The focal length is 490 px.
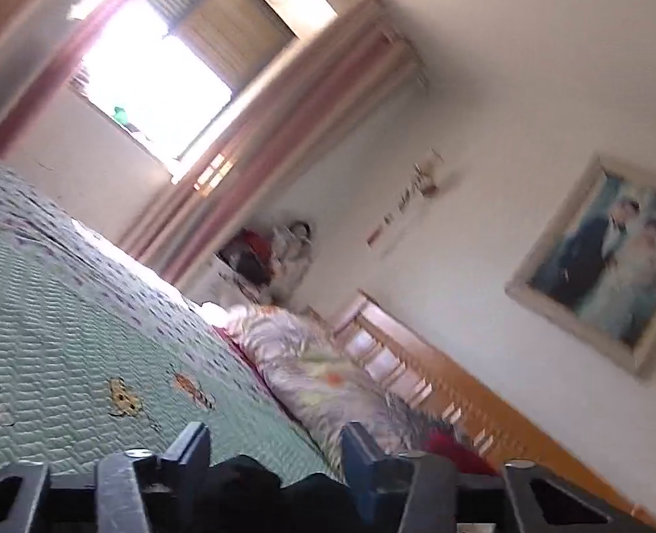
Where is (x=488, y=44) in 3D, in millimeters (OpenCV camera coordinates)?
(919, -1257, 2475)

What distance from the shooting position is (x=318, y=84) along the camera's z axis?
9.441 ft

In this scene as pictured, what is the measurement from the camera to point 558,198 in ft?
7.090

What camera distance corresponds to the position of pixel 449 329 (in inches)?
84.80

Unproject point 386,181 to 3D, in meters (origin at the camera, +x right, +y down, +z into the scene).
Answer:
(0.361, -0.518, 2.967)

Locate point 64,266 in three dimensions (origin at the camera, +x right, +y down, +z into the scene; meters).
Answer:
(-0.641, -0.010, 1.085)

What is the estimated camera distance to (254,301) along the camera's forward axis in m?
2.712

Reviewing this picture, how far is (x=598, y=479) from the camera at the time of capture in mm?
1313

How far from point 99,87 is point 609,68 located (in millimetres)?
2641

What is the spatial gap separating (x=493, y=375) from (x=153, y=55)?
103.60 inches

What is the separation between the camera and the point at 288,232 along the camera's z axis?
3.022m

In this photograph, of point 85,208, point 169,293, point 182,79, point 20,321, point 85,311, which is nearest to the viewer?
point 20,321

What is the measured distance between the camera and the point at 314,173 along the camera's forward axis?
3.074m

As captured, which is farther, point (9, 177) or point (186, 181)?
point (186, 181)

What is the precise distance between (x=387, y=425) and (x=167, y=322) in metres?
0.715

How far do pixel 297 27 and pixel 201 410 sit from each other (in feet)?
9.957

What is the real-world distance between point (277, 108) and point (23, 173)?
4.774 ft

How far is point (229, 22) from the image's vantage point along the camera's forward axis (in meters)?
3.149

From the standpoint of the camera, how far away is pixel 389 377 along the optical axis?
80.05 inches

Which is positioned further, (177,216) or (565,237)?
(177,216)

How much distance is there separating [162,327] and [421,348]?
1140 millimetres

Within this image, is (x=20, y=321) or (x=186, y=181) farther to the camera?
(x=186, y=181)

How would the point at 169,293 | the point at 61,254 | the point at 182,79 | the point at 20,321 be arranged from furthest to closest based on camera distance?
the point at 182,79 > the point at 169,293 > the point at 61,254 > the point at 20,321
